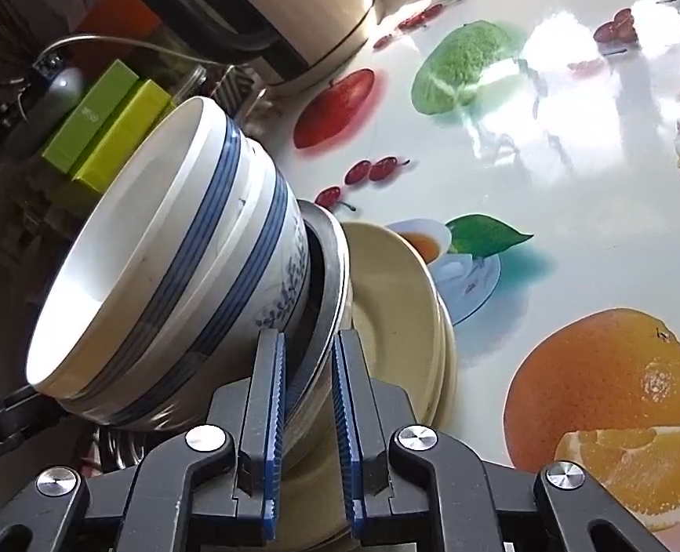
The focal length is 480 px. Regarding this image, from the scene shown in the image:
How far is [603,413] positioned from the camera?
0.431 ft

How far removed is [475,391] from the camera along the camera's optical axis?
167mm

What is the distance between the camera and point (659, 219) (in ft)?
0.482

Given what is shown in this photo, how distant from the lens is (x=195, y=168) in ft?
0.344

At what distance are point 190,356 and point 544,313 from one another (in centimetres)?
12.2

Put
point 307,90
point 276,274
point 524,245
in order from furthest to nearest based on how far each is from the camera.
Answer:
1. point 307,90
2. point 524,245
3. point 276,274

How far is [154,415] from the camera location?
120 mm

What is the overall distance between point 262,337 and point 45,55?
0.556 meters

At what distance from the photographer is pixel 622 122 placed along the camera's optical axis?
0.176m

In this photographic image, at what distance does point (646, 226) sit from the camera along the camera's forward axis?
15.0 centimetres

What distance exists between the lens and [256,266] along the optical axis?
0.118 meters

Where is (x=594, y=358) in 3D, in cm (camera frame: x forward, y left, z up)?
(14.3, -8.4, -2.9)

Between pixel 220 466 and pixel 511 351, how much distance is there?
0.121 metres

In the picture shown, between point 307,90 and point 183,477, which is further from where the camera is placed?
point 307,90

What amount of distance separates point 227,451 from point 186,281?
4.2 centimetres

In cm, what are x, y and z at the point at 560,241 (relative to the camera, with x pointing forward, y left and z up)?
(17.4, -8.6, 1.1)

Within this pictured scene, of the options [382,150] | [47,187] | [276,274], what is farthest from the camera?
[47,187]

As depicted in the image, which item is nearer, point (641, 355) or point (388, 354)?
point (641, 355)

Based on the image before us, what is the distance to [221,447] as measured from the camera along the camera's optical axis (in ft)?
0.254

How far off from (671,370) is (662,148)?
0.090 m

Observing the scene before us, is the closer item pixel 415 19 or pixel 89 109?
pixel 415 19

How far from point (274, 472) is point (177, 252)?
52 mm

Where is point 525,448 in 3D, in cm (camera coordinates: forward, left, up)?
(14.3, -6.1, -5.8)
